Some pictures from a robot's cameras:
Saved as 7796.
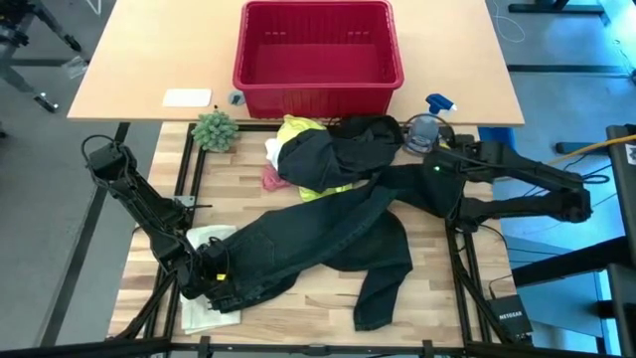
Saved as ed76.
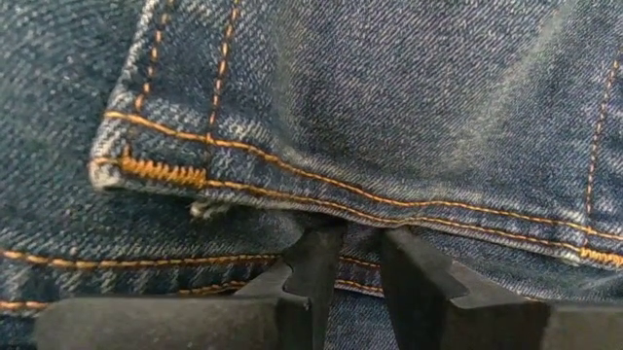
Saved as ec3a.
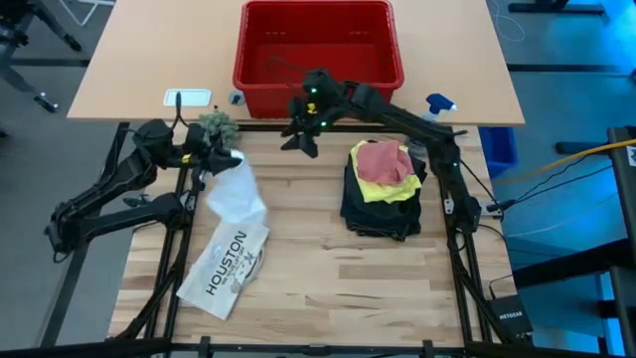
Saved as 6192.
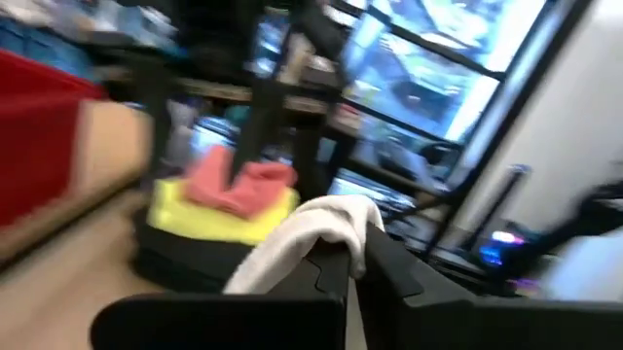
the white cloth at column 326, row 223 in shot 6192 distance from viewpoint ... 3 inches.
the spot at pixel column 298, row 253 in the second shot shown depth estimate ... 3 inches.
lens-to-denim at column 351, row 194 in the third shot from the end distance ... 4 inches.
